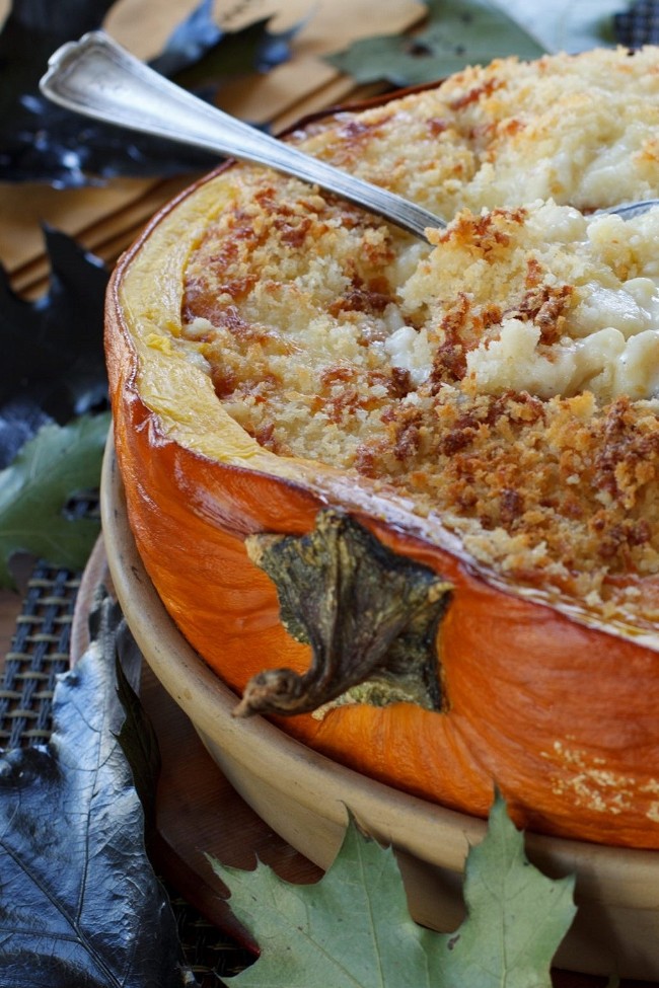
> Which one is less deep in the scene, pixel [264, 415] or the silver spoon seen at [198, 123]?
Pixel [264, 415]
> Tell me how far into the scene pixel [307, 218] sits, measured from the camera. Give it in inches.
About 18.1 inches
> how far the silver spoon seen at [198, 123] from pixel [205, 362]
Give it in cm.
About 11.5 centimetres
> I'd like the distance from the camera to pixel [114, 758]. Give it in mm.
About 453 millimetres
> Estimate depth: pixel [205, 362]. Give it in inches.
About 16.7 inches
